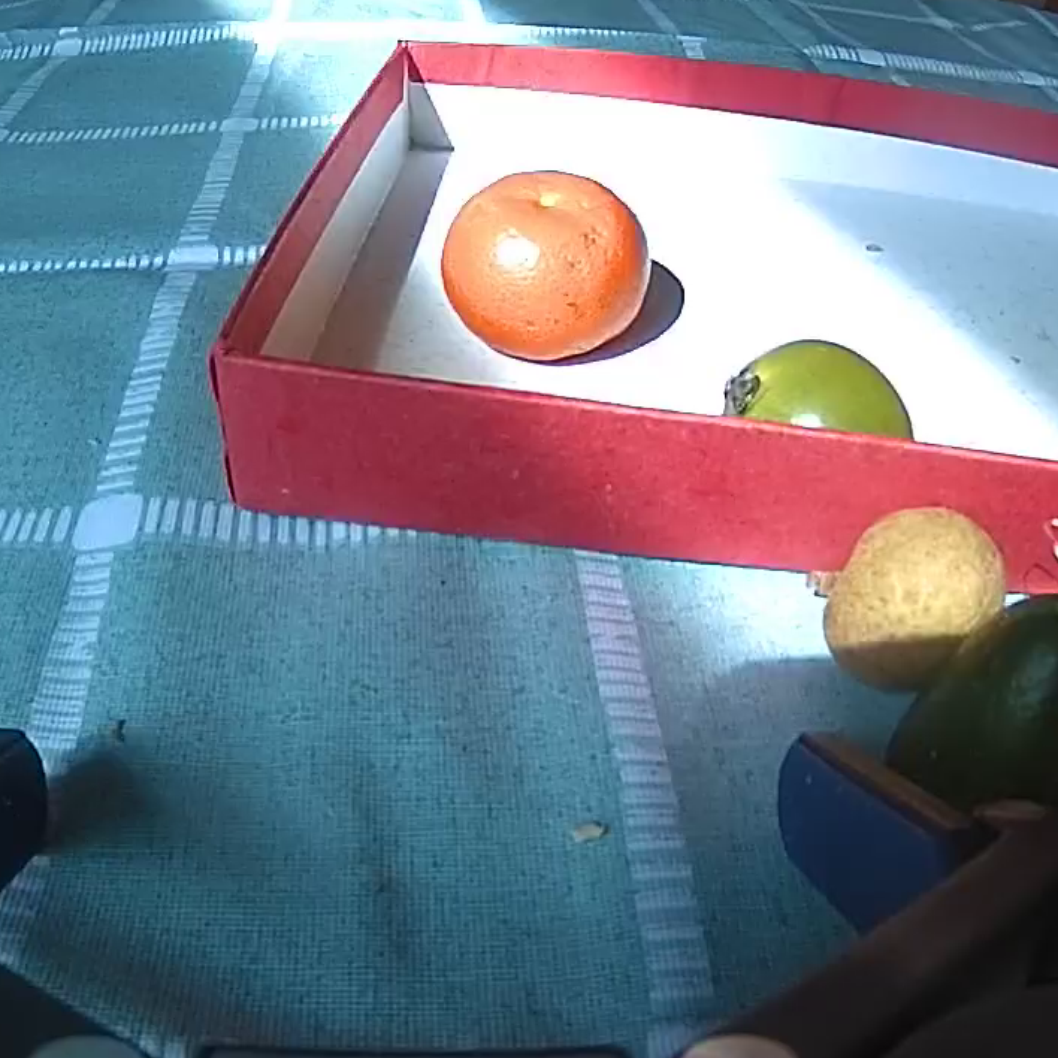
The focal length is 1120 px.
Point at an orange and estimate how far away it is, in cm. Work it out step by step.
Pixel: (547, 268)
Endpoints: (441, 265), (647, 265)
Size in the image = 647 - 441 = 206 px
Physical size ≈ 4.3 cm
Distance = focal length * physical size / size in the image = 1120 * 4.3 / 206 = 23.4 cm
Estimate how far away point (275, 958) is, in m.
0.13
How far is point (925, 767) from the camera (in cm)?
13.9
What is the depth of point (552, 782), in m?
0.16
